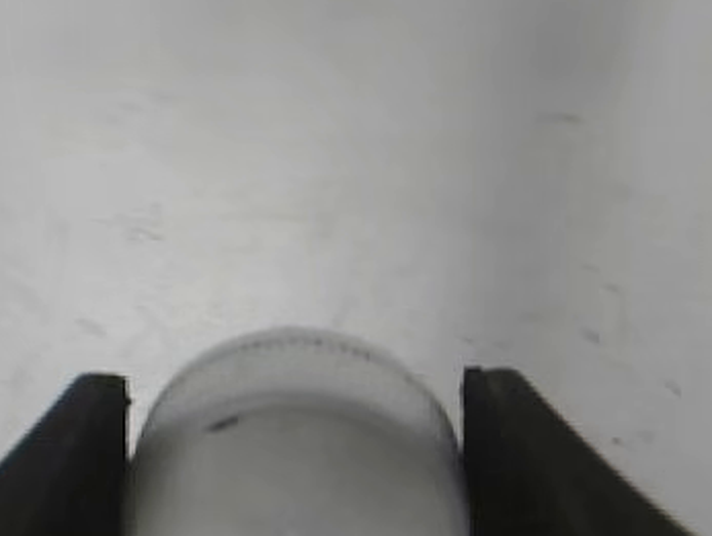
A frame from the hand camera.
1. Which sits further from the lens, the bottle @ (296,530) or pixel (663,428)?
Pixel (663,428)
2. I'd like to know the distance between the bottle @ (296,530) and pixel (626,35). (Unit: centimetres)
Approx. 19.0 centimetres
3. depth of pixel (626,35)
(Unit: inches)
Approx. 10.2 inches
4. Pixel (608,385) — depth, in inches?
Approx. 11.1 inches
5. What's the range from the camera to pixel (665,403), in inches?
Approx. 11.2 inches
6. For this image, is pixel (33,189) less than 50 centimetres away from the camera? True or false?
True
